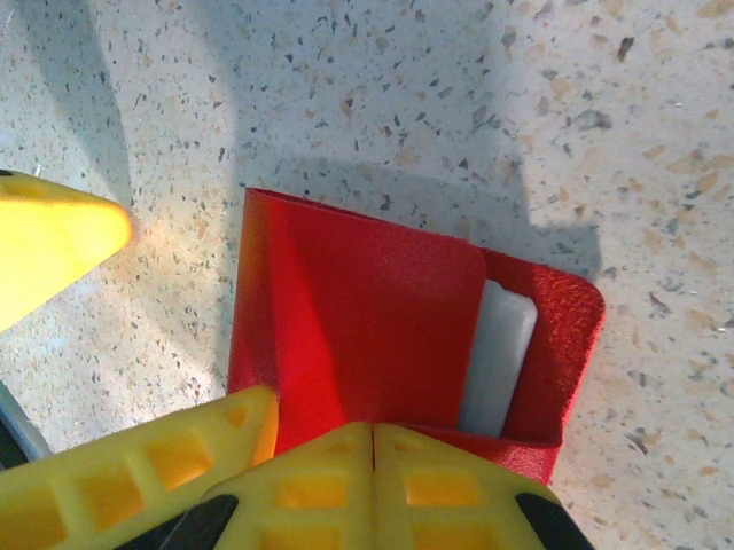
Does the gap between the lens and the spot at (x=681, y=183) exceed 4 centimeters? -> yes
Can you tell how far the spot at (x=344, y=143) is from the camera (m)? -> 0.108 meters
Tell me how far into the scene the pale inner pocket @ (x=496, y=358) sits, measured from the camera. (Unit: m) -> 0.087 meters
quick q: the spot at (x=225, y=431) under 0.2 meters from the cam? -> yes
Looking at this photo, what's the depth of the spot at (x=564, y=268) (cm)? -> 8.4 centimeters
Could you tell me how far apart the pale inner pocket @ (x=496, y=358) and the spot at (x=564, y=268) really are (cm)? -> 2.1 centimeters
